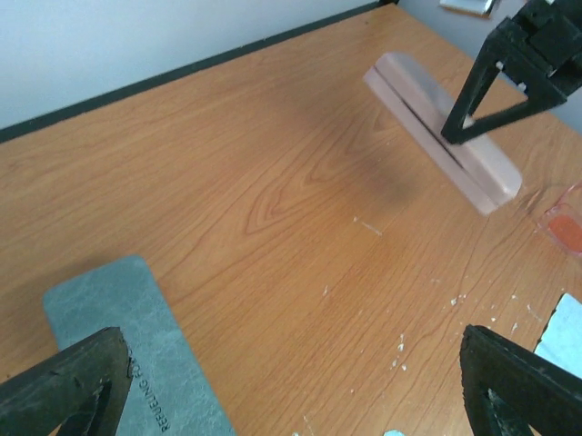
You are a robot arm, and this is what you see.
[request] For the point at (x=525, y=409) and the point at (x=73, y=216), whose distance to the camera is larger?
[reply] The point at (x=73, y=216)
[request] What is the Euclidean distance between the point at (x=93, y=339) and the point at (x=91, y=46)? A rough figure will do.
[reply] Around 36 cm
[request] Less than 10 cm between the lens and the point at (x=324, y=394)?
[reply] No
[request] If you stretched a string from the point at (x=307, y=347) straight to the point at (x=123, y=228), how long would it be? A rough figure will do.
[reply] Around 18 cm
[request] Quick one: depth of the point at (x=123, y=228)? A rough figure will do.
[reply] Around 29 cm
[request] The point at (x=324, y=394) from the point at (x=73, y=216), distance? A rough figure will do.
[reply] Around 24 cm
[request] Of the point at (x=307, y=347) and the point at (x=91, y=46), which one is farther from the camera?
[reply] The point at (x=91, y=46)
